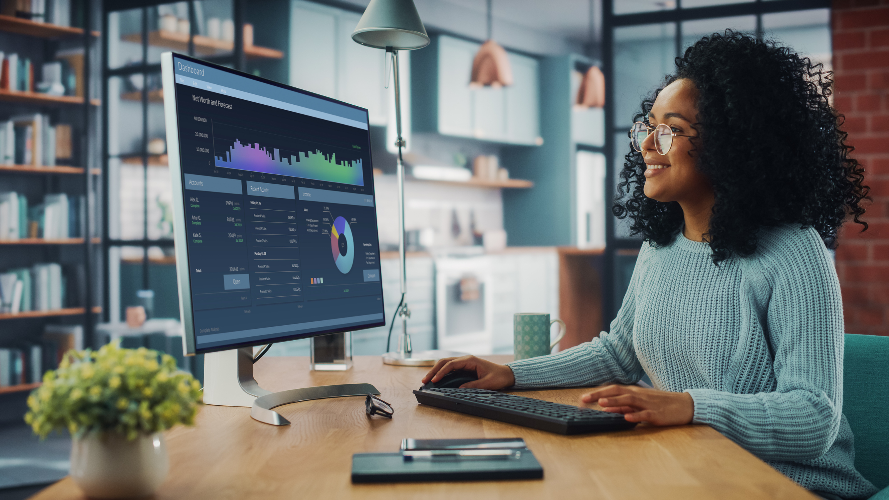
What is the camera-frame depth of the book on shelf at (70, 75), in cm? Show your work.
Edge pixels: (70, 48), (72, 95)
Real size parallel to the image plane: about 28.4 cm
Apparent size = sqrt((72 - 70)^2 + (95 - 48)^2) = 47 px
Focal length: about 660 px
Distance = focal length * real size / apparent size = 660 * 28.4 / 47 = 398.8 cm
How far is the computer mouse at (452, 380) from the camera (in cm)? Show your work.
Edge pixels: (421, 389), (469, 370)
Real size parallel to the image plane: about 9.1 cm
Apparent size = sqrt((469 - 421)^2 + (389 - 370)^2) = 52 px
Distance = focal length * real size / apparent size = 660 * 9.1 / 52 = 115.5 cm
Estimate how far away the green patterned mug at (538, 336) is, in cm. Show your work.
Edge pixels: (513, 332), (565, 332)
Real size parallel to the image plane: about 11.4 cm
Apparent size = 565 - 513 = 52 px
Distance = focal length * real size / apparent size = 660 * 11.4 / 52 = 144.7 cm
